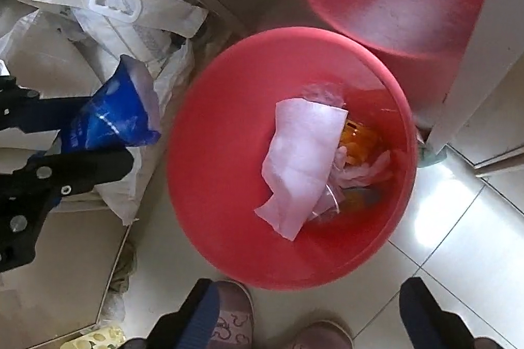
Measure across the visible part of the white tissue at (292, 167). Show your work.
True size ~ 8.7 cm
Edges: (264, 160), (328, 177)
Size in pixels = sqrt((328 - 264)**2 + (177 - 160)**2) = 66 px
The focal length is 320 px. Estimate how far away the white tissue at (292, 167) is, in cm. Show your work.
Distance from the camera = focal length * true size / size in pixels = 320 * 8.7 / 66 = 42.2 cm
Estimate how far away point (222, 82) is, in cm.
29.2
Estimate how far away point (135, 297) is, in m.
0.622
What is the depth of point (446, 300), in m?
0.465
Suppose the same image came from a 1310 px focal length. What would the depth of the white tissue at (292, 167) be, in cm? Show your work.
Distance from the camera = focal length * true size / size in pixels = 1310 * 8.7 / 66 = 172.7 cm
